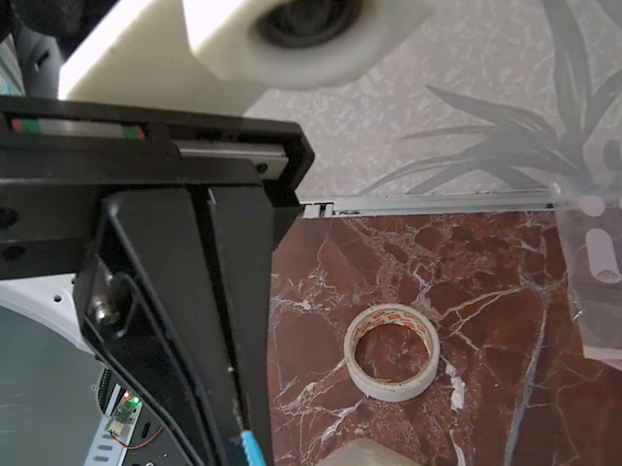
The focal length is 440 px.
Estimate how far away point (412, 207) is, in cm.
56.8
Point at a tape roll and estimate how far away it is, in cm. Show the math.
Location: (382, 314)
Edge pixels: (391, 303), (391, 401)
Apparent span = 401 - 303 = 98 px
True span ≈ 9.6 cm
Depth = focal length · true span / apparent span = 440 · 9.6 / 98 = 43.1 cm
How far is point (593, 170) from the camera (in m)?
0.567
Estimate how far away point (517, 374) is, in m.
0.424
